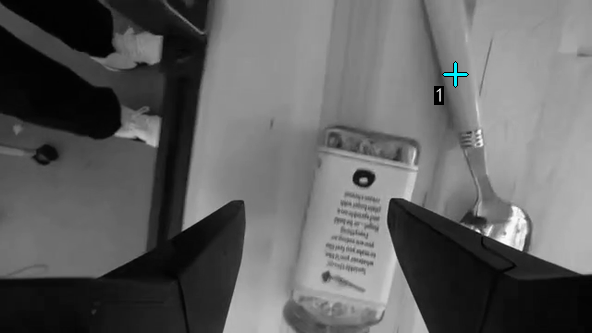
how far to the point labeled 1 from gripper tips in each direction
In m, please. 0.073 to the right, 0.045 up and 0.066 forward
